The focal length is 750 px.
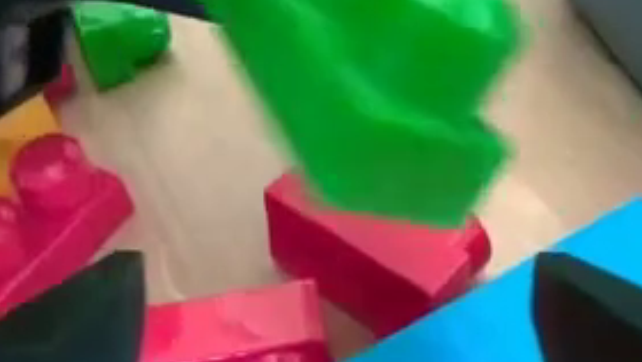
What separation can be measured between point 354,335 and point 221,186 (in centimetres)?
8.0

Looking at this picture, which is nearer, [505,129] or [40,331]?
[40,331]

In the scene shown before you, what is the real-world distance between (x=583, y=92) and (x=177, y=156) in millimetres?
156

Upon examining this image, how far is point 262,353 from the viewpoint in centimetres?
18.9

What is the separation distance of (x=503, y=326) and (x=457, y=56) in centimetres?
9.1

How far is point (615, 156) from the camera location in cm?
26.2

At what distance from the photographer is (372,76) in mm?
129

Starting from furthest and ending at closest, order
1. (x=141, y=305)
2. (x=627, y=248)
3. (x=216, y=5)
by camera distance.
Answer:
(x=627, y=248), (x=216, y=5), (x=141, y=305)

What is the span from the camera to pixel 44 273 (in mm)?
237

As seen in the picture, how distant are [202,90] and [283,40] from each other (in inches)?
7.05

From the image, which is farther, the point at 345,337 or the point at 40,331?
the point at 345,337

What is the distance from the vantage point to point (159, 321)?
19.5 cm

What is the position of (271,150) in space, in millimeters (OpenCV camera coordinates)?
(-19, -12, 286)

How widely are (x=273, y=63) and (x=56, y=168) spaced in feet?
0.398

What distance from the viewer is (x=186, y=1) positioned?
0.189 meters

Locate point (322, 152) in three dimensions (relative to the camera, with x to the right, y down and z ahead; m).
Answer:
(0.000, -0.005, 0.134)

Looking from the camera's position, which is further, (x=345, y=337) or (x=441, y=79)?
(x=345, y=337)

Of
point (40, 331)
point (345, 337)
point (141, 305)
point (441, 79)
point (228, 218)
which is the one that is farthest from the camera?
point (228, 218)

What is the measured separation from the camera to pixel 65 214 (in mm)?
242

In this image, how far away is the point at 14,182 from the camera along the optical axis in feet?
0.784

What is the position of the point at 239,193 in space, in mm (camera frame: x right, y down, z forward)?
(-30, 4, 273)

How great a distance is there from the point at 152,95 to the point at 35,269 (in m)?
0.109

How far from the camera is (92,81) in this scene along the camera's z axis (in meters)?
0.323
